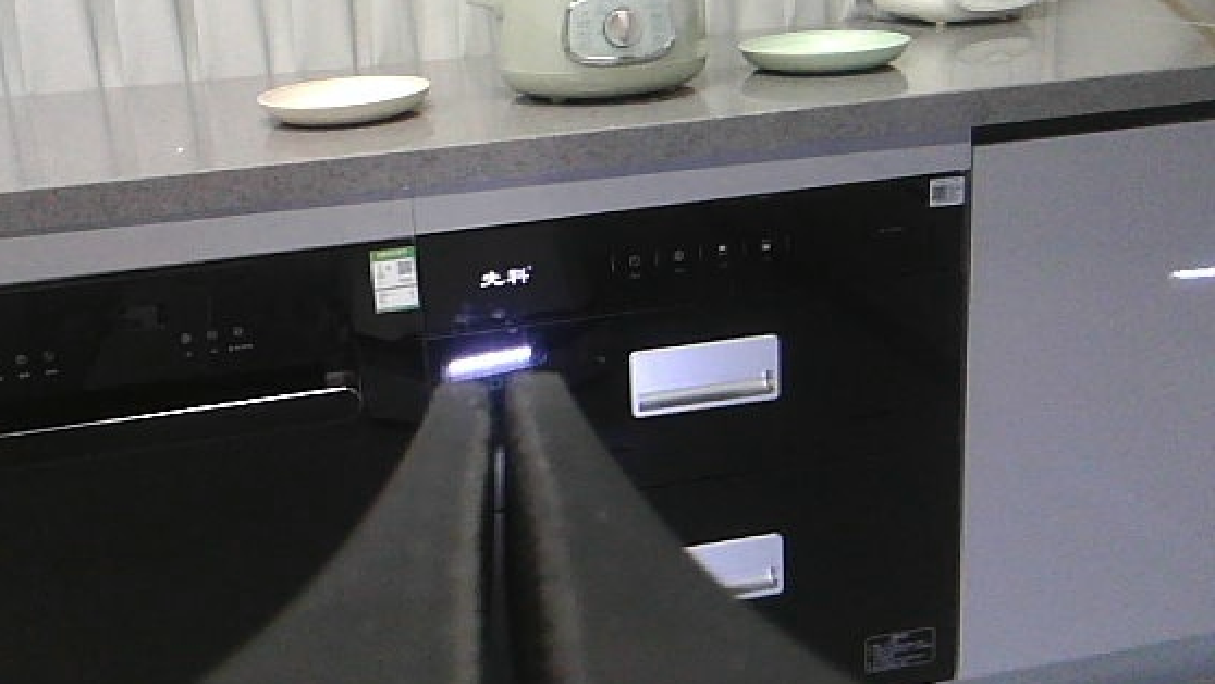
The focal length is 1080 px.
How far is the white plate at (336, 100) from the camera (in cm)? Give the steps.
Real size ≈ 17.8 cm
Opposite edges: (262, 106), (425, 94)
Apparent size = √((425 − 262)² + (106 − 94)²) = 163 px
Depth = focal length × real size ÷ apparent size = 1080 × 17.8 ÷ 163 = 117.9 cm
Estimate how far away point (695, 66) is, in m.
1.252
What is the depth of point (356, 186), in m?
1.044
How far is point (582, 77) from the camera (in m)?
1.212
